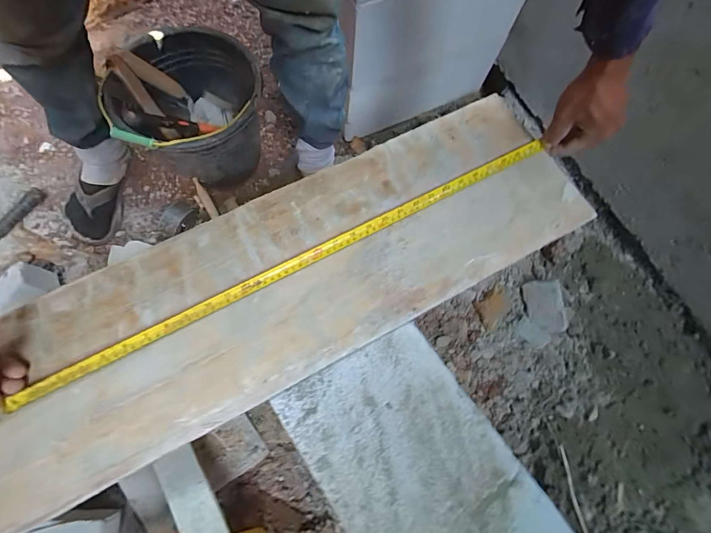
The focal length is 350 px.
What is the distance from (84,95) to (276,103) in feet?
1.437

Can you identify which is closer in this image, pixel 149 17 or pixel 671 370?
pixel 671 370

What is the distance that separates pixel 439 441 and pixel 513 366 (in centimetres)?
44.4

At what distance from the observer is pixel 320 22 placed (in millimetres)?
471

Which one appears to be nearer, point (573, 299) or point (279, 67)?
point (279, 67)

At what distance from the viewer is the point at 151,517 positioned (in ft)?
2.112

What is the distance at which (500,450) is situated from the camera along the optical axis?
39.0 cm

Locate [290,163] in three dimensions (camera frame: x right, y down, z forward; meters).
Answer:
(-0.168, -0.266, 0.898)

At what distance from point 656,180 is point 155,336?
1.020 m

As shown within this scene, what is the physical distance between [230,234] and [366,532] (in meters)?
0.384

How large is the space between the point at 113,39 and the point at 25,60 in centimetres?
62.0

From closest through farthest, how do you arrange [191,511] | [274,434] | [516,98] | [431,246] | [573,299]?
[431,246] < [191,511] < [274,434] < [573,299] < [516,98]

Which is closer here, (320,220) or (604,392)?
(320,220)

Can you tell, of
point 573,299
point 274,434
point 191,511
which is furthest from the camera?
point 573,299

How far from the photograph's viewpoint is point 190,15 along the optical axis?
1.073 metres

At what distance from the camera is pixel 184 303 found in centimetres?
43.4

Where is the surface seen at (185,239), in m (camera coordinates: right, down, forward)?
(-0.227, -0.037, 0.466)

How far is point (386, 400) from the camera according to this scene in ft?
1.350

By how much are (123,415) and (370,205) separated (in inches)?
15.35

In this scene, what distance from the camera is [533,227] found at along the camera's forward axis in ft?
1.546

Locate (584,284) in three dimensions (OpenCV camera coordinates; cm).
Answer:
(56.8, 4.4, 86.1)

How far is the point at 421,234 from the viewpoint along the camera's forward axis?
47.6 centimetres

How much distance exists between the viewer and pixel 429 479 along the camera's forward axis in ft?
1.259
